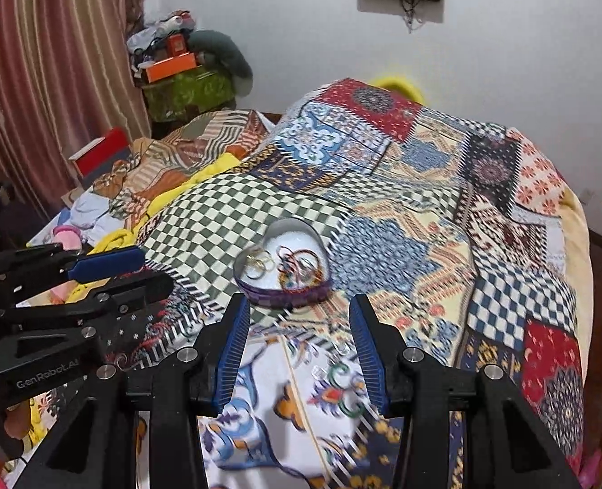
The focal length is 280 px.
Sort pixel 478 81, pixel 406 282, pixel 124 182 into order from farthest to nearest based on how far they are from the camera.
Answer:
pixel 478 81 > pixel 124 182 > pixel 406 282

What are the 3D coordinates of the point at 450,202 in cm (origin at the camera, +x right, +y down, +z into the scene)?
(22.9, -6.2, 38.0)

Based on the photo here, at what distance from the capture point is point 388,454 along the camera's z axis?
15.0 cm

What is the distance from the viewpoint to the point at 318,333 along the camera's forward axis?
0.745ft

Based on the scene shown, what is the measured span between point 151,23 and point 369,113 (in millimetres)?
1839

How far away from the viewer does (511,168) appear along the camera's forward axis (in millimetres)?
496

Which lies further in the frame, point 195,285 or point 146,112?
point 146,112

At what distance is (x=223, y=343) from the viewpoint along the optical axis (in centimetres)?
8.5

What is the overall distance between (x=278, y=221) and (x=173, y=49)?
4.656 ft

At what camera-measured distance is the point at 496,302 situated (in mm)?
246

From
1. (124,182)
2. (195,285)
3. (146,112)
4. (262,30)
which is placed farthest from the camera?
(146,112)

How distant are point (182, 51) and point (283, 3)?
600 mm

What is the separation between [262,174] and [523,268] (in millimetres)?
423

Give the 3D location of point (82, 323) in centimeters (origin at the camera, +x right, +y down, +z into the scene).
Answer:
(-9.8, 3.7, 9.3)

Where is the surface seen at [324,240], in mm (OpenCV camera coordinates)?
(28, -4, 330)

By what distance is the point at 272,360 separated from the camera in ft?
0.691

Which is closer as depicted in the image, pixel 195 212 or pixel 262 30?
pixel 195 212

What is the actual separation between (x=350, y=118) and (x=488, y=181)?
13.61 inches

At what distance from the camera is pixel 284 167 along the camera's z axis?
1.529 ft

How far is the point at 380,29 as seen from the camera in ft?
3.251

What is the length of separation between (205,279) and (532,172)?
0.689 metres

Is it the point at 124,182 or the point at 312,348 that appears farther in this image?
the point at 124,182

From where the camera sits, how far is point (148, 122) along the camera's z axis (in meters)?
1.513
